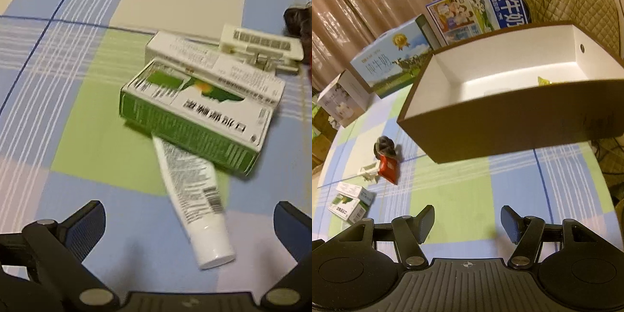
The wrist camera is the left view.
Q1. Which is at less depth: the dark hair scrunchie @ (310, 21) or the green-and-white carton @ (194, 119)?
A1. The green-and-white carton.

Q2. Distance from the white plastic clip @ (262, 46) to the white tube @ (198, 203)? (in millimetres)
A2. 172 mm.

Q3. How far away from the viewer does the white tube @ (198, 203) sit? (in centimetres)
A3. 22.6 cm.

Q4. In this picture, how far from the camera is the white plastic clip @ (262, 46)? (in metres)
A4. 0.307 m.

